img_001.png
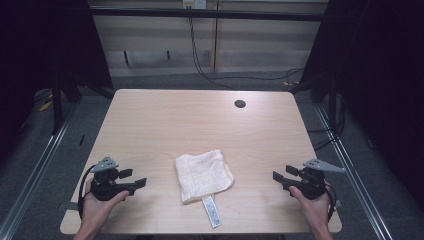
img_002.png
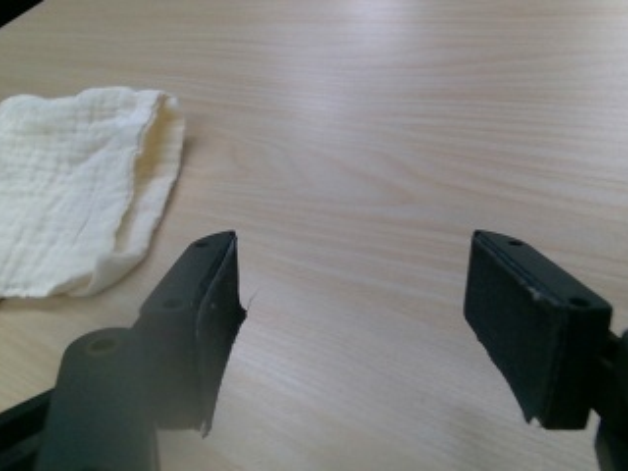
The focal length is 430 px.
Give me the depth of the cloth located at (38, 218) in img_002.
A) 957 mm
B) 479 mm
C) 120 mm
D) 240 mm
D
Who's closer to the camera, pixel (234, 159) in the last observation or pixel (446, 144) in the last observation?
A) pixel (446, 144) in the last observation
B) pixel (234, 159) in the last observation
A
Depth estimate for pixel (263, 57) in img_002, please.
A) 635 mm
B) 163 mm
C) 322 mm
C
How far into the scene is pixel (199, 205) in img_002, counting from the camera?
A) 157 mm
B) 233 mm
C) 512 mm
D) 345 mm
B
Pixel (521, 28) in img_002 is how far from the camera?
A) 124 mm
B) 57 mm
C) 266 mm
C
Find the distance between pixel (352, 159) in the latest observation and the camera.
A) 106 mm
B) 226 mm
B
